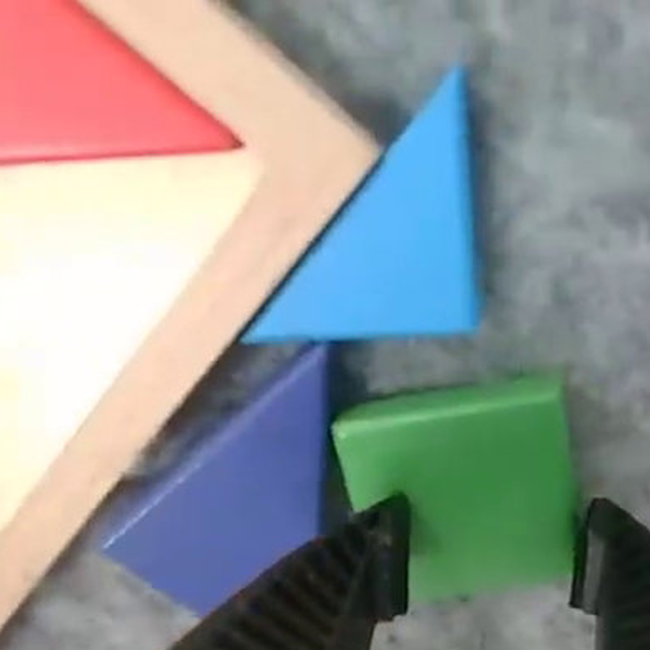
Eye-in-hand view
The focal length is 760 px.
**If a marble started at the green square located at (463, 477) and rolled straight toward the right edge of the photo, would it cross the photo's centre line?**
no

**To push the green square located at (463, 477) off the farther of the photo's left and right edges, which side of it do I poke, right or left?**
right

